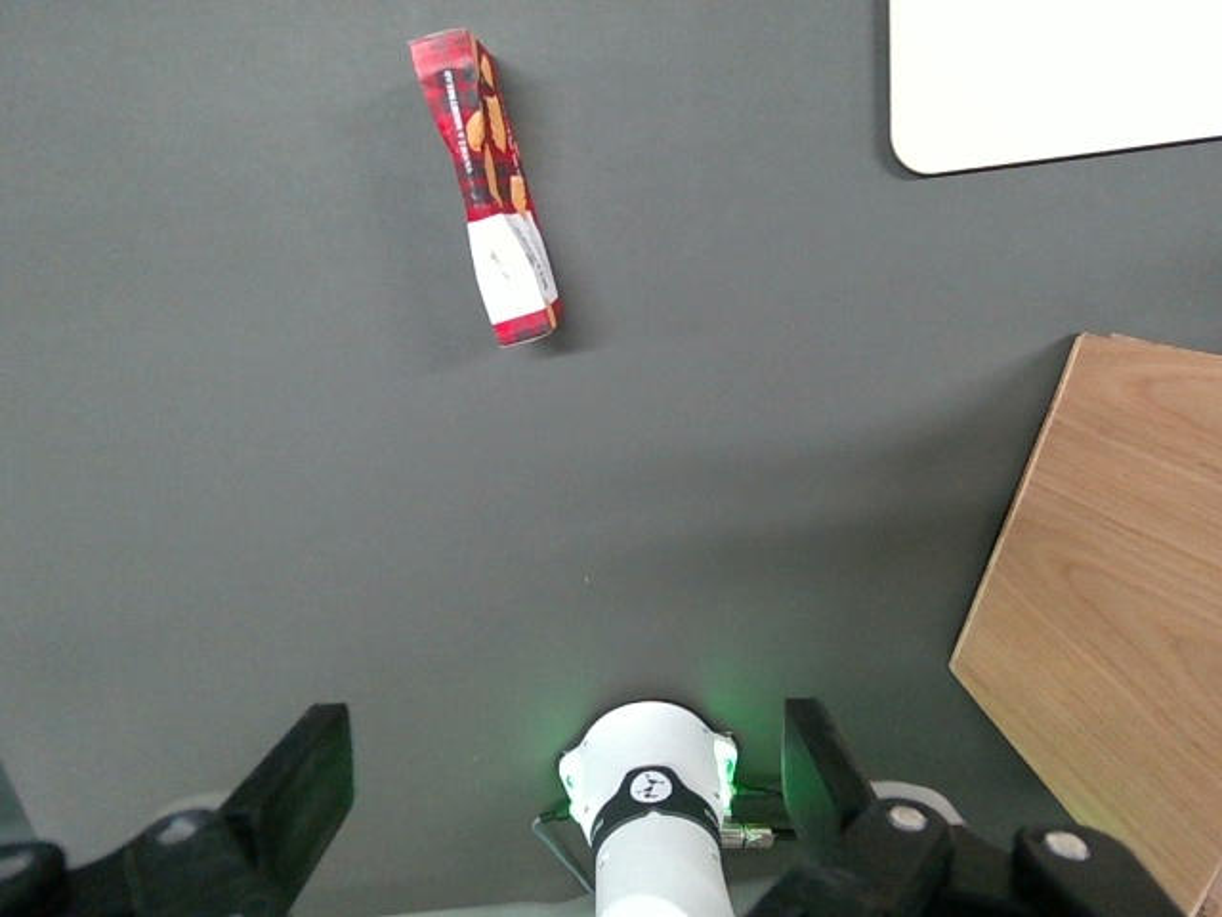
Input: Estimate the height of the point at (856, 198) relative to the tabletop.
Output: 0 mm
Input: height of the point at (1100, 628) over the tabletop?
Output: 161 mm
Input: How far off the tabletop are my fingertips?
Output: 506 mm
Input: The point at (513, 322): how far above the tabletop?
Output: 90 mm
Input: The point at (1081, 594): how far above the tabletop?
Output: 131 mm
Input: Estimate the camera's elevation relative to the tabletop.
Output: 646 mm
